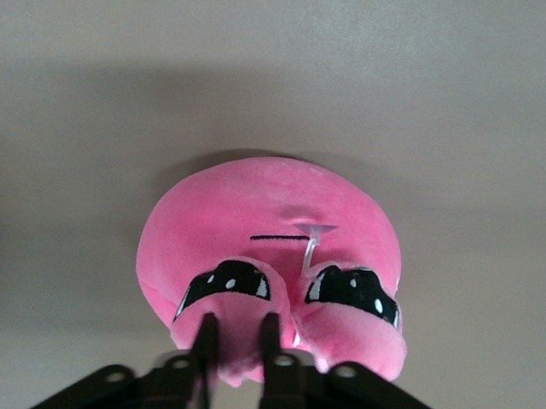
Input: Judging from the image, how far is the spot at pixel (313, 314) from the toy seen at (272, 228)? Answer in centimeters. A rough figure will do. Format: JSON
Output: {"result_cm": 6}
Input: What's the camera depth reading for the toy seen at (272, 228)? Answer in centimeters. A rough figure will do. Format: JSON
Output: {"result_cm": 20}
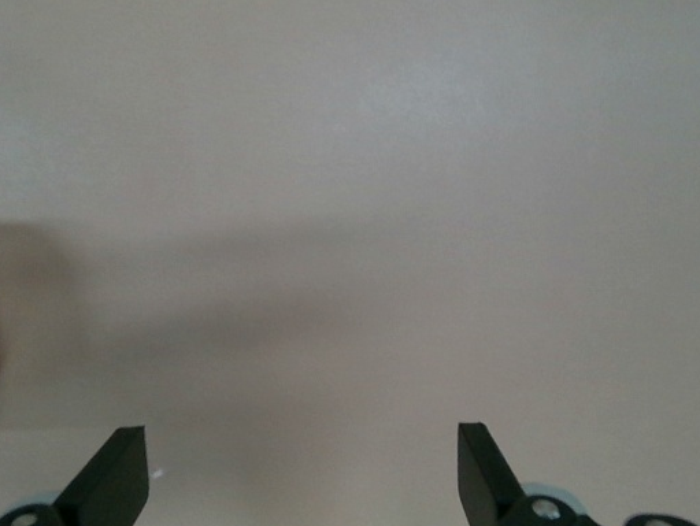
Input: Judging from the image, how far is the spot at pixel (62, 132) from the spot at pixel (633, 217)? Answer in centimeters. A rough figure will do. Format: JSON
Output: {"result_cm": 65}
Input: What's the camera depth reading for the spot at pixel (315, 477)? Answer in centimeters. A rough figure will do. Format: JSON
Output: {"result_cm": 67}
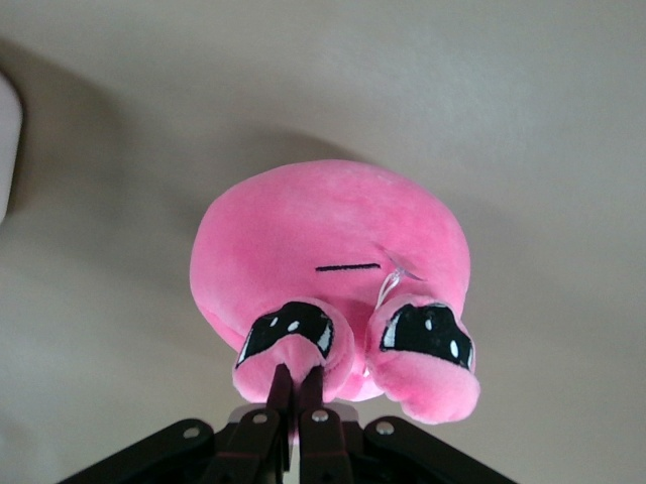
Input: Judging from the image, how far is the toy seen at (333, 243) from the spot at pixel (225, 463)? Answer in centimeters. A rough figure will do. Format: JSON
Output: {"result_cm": 14}
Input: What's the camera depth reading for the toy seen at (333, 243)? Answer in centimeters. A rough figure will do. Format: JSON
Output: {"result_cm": 22}
